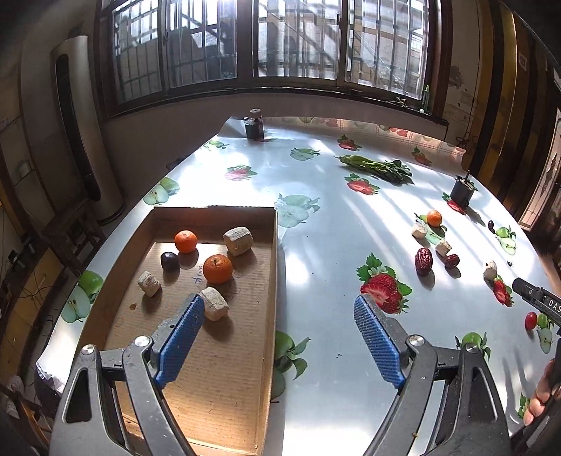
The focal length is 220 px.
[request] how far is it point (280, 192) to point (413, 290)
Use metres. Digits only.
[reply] 0.280
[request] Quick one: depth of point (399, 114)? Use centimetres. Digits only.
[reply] 102.3
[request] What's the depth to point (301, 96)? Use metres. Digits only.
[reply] 1.074
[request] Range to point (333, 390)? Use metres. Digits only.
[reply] 0.160
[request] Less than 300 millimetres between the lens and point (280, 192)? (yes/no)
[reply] No
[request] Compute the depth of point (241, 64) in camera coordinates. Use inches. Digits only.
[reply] 42.3
